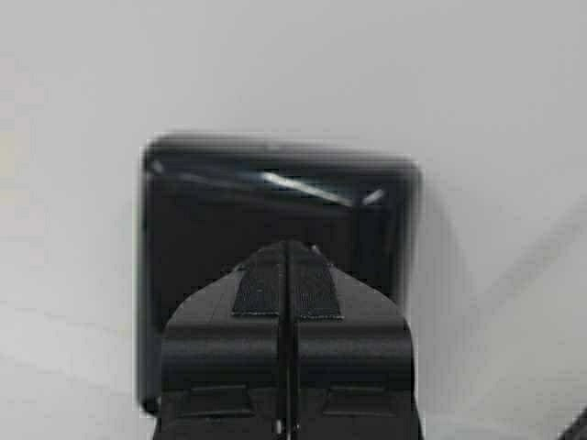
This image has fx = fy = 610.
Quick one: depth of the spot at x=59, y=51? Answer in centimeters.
Around 84.8 cm.
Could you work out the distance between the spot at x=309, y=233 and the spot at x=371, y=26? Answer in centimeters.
Around 26.8 cm.
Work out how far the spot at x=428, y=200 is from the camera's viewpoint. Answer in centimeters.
Around 73.4 cm.
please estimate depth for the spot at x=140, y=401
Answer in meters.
Around 0.720 m.
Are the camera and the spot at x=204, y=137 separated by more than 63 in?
No.
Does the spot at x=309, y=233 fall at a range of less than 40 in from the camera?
Yes.
